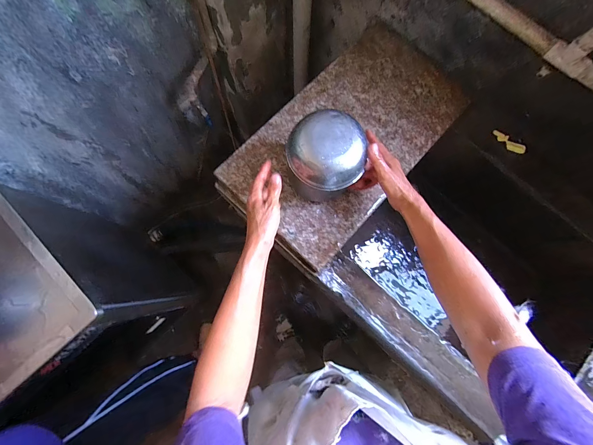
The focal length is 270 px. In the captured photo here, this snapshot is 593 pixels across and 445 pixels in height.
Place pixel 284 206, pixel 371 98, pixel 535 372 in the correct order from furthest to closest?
pixel 371 98, pixel 284 206, pixel 535 372

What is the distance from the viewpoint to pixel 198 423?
0.894ft

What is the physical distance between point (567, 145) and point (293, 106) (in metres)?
0.605

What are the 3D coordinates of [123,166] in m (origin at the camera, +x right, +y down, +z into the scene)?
(-0.584, -0.188, 0.913)

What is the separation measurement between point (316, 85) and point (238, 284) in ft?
1.616

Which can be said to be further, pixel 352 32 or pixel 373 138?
pixel 352 32

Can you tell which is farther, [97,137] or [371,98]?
[97,137]

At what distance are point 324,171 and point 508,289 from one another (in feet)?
2.450

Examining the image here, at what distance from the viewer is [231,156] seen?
57.2cm

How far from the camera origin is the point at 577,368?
0.575 meters

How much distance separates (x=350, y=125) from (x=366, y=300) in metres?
0.340

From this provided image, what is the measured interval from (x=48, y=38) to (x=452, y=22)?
812 mm

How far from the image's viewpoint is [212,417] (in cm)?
27.6

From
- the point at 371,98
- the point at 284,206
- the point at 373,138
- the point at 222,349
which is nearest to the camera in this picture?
the point at 222,349

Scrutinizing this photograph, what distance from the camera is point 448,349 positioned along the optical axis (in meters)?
0.533

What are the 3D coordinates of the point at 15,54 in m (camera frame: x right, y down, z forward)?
(-0.526, -0.315, 0.506)

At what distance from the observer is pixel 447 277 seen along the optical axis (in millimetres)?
368

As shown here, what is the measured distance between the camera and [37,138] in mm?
641

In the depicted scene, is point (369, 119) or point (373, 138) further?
point (369, 119)

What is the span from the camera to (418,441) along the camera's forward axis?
26.3 cm

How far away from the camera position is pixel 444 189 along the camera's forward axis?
0.814 m

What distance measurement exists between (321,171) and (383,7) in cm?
51.5

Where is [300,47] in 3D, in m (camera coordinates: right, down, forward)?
(0.013, -0.537, 0.829)
